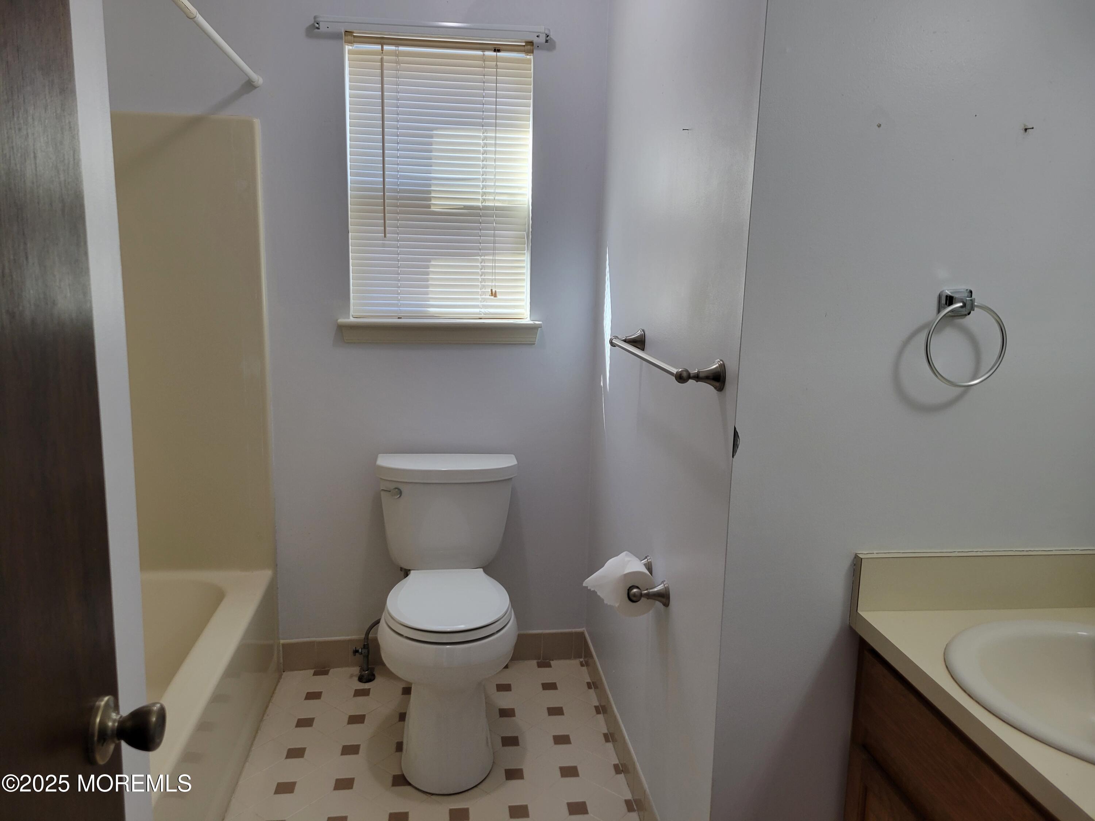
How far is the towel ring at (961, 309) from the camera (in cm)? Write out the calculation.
Endpoints: (965, 289), (965, 387)
Physical span ≈ 17.0 cm
Span in pixels = 387 − 289 = 98 px
Focal length ≈ 820 px
Distance from the camera = focal length × physical span / span in pixels = 820 × 17.0 / 98 = 142.2 cm
